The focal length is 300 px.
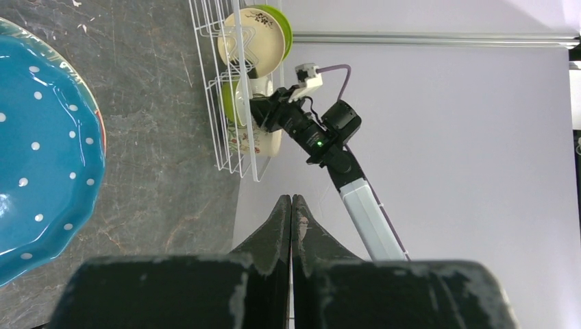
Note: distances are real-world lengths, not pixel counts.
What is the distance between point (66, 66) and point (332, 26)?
80.6cm

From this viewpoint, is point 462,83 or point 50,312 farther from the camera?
point 462,83

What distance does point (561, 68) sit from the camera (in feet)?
2.734

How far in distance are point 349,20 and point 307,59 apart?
0.170 meters

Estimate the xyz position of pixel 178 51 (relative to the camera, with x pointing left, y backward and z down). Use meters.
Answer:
(0.206, -0.519, -0.201)

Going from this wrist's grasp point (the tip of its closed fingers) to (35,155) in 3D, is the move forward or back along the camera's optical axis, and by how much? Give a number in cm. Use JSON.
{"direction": "forward", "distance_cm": 11.9}

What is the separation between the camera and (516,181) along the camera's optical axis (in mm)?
810

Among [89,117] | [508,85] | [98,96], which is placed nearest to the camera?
[89,117]

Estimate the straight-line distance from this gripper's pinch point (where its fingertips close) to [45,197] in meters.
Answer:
0.271

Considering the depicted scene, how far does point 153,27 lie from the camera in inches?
17.72

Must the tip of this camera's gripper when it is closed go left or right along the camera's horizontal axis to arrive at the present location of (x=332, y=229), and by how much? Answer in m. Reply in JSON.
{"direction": "right", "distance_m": 0.112}

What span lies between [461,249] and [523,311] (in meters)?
0.208

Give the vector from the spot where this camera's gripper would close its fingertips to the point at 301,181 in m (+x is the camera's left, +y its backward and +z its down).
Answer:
(-0.022, -0.753, 0.031)

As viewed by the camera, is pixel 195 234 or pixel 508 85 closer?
pixel 195 234

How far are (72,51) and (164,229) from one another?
31.2 cm

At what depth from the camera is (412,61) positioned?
915 mm

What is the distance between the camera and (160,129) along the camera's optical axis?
1.611 ft

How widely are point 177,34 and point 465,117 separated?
78.8cm

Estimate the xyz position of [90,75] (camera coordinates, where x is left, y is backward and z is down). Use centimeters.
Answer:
(24.3, -35.0, -10.7)

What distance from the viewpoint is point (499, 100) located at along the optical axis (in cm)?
84.8

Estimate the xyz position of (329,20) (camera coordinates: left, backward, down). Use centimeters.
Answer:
(-10.6, -91.4, -44.8)

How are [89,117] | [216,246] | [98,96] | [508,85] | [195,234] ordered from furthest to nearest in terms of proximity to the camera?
[508,85] → [216,246] → [195,234] → [98,96] → [89,117]

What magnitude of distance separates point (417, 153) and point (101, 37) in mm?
791

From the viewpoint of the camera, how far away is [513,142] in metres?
0.825

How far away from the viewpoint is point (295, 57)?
3.206 ft

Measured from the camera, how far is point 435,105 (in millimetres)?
879

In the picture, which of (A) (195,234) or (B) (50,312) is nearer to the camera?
(B) (50,312)
